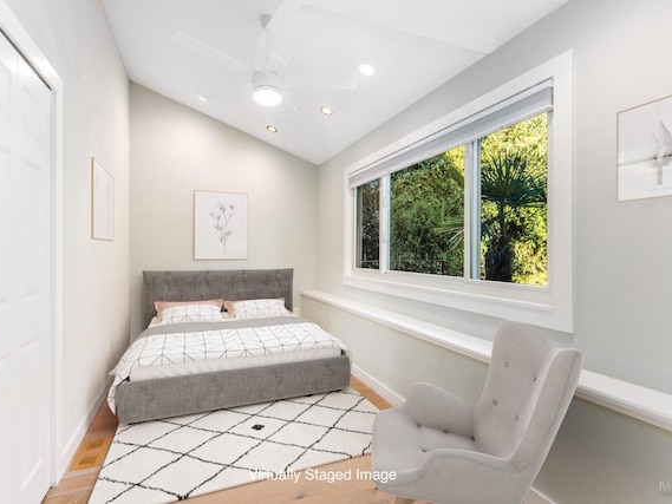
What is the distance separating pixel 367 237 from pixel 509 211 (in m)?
1.81

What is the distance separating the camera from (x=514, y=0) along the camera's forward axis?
178 cm

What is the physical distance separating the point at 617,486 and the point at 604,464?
0.25 feet

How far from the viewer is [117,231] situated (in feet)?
10.7

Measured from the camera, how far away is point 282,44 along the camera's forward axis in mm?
1998

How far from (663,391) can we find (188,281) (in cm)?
414

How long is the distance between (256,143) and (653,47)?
3.97 metres

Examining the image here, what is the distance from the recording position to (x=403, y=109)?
2969 mm

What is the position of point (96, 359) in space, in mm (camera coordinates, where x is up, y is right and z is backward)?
(-819, -1835, -2558)

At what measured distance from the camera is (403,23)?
6.46 ft

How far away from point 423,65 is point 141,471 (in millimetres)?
3092

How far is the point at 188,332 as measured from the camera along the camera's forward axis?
315 centimetres

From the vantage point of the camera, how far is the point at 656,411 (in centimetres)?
125

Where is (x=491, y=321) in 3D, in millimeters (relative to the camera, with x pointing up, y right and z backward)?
(-428, 957, -2165)

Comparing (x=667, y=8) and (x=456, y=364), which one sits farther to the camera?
(x=456, y=364)

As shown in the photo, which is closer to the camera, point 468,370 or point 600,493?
point 600,493

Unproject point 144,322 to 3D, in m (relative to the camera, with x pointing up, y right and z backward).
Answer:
(-0.85, -2.30, -4.04)

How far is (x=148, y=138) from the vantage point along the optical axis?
403 cm

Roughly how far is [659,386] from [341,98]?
9.22ft

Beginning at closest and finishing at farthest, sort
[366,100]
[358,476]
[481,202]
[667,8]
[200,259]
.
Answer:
[667,8], [358,476], [481,202], [366,100], [200,259]

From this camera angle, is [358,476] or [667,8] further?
[358,476]

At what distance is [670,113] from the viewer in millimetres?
1383

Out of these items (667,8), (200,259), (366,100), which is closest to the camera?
(667,8)
